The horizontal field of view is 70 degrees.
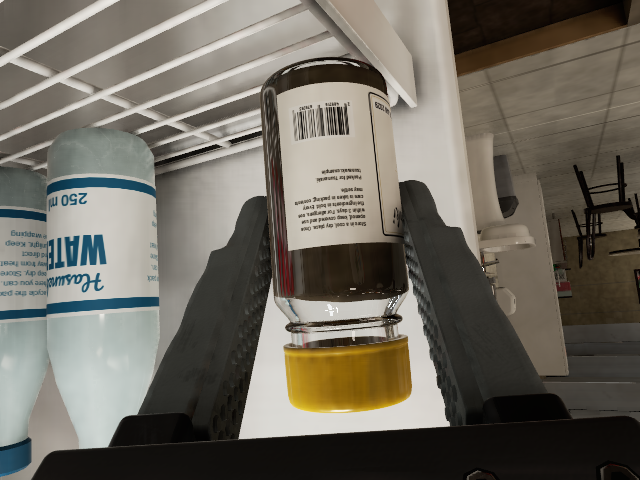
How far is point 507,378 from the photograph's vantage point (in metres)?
0.08

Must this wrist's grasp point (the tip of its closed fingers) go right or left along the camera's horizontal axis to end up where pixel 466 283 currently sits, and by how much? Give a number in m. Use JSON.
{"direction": "right", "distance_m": 0.028}

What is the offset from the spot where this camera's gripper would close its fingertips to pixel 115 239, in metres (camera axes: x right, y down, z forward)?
(-0.111, 0.011, 0.067)

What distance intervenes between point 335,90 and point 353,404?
0.09 m

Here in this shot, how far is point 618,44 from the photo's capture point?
2166 millimetres

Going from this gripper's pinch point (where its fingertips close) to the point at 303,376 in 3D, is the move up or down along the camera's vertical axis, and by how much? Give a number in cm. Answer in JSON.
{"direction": "down", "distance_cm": 5.0}

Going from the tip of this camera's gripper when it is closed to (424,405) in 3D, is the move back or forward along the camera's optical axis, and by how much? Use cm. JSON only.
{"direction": "forward", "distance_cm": 6.5}

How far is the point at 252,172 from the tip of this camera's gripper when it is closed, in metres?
0.14

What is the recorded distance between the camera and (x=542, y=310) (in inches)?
171.38

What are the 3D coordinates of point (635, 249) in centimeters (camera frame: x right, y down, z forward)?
(442.0, 13.3, 638.0)

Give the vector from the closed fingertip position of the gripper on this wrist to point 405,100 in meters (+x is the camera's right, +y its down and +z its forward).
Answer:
(0.039, -0.061, 0.069)

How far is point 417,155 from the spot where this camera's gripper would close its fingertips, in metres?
0.10

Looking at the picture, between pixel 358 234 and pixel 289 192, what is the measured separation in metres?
0.02

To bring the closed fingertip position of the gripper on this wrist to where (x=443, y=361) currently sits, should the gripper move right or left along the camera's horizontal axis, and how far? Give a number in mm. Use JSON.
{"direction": "right", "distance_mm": 18}

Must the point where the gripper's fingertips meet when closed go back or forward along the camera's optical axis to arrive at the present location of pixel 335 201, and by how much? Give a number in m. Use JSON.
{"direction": "back", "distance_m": 0.040}

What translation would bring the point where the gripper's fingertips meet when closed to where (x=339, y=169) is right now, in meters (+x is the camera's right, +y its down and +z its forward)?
(0.000, -0.009, -0.039)

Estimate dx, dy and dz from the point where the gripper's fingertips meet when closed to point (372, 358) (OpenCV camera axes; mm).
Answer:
(9, 44, -42)

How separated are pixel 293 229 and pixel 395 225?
1.20 inches

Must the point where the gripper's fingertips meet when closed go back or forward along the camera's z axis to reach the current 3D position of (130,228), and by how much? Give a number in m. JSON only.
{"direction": "forward", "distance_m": 0.074}

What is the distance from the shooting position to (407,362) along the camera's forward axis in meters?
0.14
